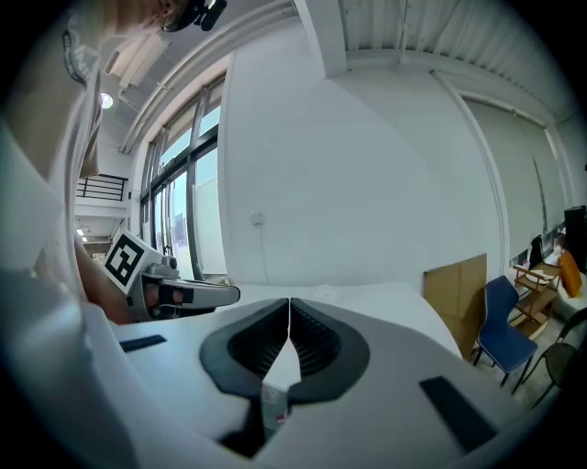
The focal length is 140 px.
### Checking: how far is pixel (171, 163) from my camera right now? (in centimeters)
179.3 cm

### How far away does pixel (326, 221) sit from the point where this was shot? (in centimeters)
84.6 cm

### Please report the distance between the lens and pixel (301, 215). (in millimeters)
897 mm

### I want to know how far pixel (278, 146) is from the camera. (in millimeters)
942 mm

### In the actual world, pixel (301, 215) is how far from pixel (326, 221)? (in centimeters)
16.4 cm

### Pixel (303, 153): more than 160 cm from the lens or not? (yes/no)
no

